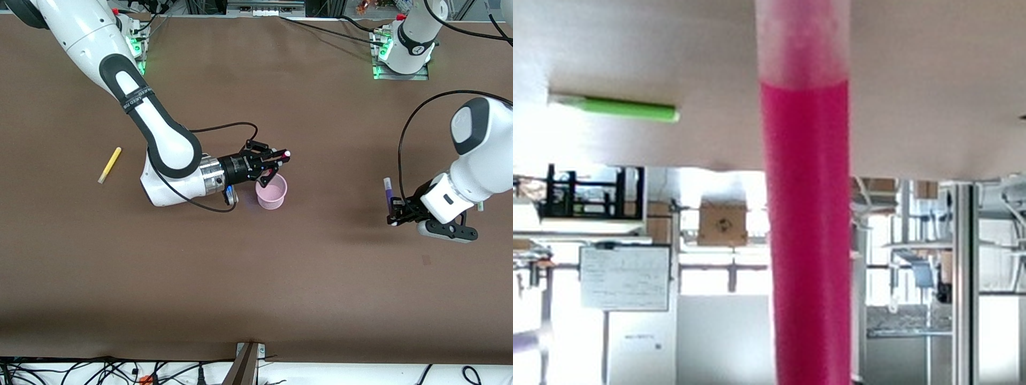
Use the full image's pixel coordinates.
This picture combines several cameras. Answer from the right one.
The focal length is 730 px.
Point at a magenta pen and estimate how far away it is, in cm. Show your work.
Position in the image: (808, 184)
Edges: (767, 190), (849, 190)
Size in the image = 849 - 767 = 82 px
Actual size ≈ 1.3 cm
Depth = focal length × actual size / size in the image = 730 × 1.3 / 82 = 11.6 cm
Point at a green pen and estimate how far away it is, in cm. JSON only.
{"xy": [615, 105], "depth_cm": 73.4}
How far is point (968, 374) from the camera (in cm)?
137.0
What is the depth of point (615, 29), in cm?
50.8
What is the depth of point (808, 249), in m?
0.120
